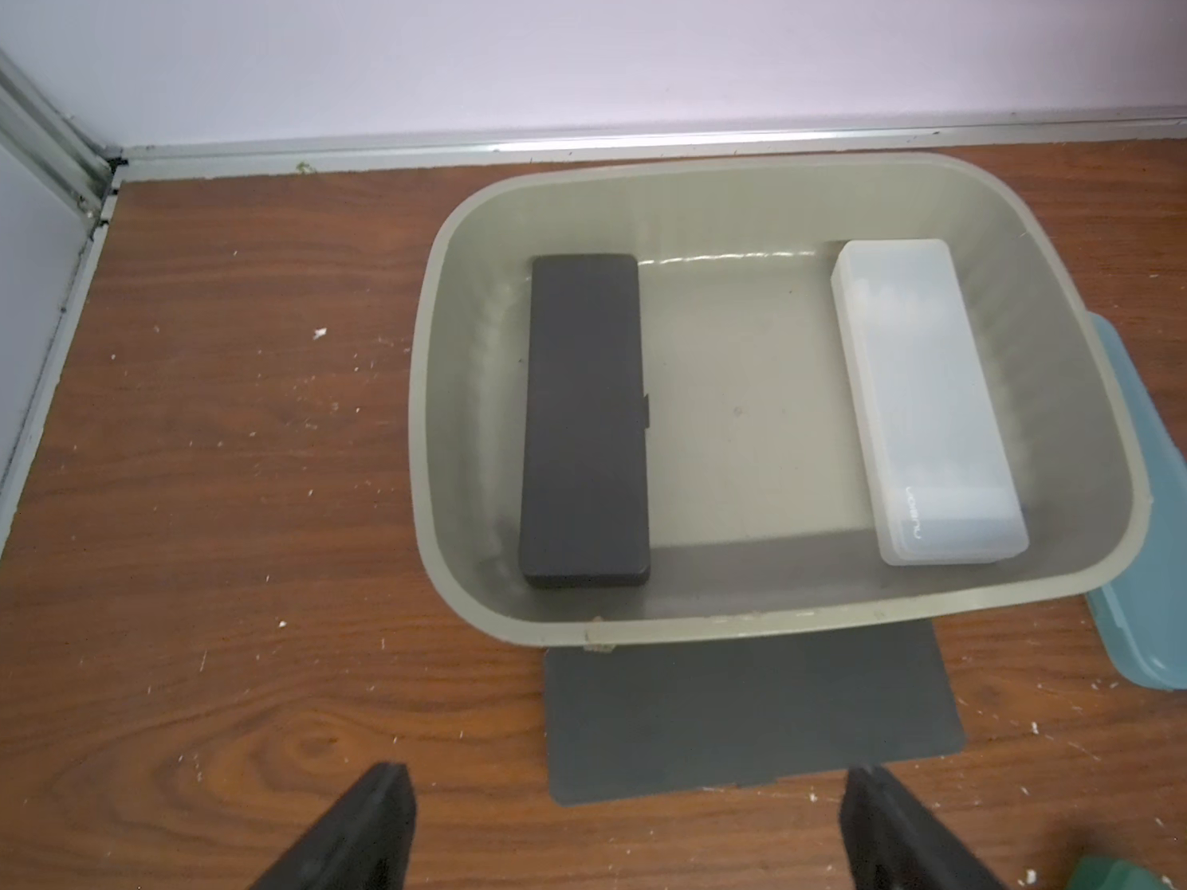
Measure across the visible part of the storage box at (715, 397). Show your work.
True size ≈ 36.2 cm
Edge pixels: (410, 422), (1109, 367)
Apparent size = √((1109 − 410)² + (422 − 367)²) = 701 px
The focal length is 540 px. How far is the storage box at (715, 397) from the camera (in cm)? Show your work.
Depth = focal length × true size ÷ apparent size = 540 × 36.2 ÷ 701 = 27.9 cm
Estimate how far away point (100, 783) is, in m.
0.265
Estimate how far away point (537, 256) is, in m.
0.347
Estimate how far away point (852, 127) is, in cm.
44.3
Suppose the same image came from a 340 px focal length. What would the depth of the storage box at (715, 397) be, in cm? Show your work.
Depth = focal length × true size ÷ apparent size = 340 × 36.2 ÷ 701 = 17.6 cm
